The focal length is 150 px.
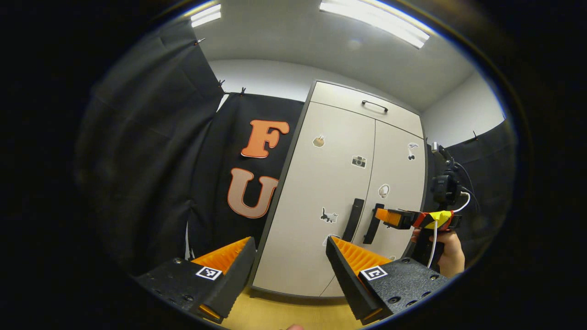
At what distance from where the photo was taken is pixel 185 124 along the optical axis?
25.75 inches

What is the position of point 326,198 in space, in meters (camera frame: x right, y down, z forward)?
(0.101, 0.102, 0.413)

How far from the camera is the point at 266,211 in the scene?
0.85 meters

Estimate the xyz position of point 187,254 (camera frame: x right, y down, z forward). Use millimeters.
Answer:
(-788, 743, 701)

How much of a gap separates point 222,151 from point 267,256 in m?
0.85

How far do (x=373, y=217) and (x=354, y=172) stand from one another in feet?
0.56

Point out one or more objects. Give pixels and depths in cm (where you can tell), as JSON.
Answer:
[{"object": "pale double-door shoe cabinet", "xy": [321, 183], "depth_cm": 42.5}, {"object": "wooden floor", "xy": [284, 316]}]

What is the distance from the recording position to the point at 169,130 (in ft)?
1.75

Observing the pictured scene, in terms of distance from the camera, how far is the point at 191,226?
770mm

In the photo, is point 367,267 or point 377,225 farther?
point 377,225

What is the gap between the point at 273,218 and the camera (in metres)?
0.40

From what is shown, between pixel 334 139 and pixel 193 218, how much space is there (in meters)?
1.02

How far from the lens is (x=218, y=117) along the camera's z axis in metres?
0.98

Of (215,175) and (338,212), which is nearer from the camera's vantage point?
(338,212)

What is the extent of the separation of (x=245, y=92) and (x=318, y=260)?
57.78 inches

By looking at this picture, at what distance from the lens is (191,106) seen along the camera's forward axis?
65.9 cm

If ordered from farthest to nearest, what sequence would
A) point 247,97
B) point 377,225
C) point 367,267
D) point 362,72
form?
point 362,72 > point 247,97 > point 377,225 > point 367,267

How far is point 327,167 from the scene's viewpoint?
1.432 ft
